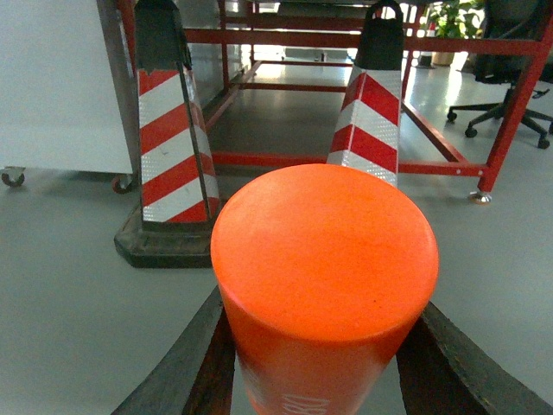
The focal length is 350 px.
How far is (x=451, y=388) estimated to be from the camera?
2.55 inches

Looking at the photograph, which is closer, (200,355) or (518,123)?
(200,355)

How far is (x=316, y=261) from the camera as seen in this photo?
0.212 feet

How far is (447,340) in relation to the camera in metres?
0.072

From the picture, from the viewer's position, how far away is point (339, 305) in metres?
0.061

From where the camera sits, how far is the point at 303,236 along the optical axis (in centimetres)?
6.7

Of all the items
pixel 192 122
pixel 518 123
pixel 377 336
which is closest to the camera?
pixel 377 336

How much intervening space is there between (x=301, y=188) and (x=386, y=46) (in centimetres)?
90.8

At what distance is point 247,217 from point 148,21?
0.900m

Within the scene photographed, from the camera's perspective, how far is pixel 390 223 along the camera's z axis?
70 millimetres

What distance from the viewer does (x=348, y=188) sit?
0.245 ft

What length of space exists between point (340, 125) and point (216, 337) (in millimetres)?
996

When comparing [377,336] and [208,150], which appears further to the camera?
[208,150]

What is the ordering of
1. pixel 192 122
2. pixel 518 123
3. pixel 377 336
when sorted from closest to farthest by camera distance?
pixel 377 336
pixel 192 122
pixel 518 123

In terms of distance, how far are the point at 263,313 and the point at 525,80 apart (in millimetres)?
1398

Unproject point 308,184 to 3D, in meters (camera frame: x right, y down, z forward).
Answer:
(0.005, -0.007, 0.075)

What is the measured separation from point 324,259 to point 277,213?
0.014 metres

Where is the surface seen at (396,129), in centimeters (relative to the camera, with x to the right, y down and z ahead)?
(29.8, -23.2, 93.5)

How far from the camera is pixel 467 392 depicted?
60 millimetres

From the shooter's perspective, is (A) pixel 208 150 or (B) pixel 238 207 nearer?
(B) pixel 238 207

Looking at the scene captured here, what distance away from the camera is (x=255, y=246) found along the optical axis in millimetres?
67

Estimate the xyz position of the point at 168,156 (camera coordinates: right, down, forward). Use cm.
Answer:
(-30.5, -15.7, 91.8)
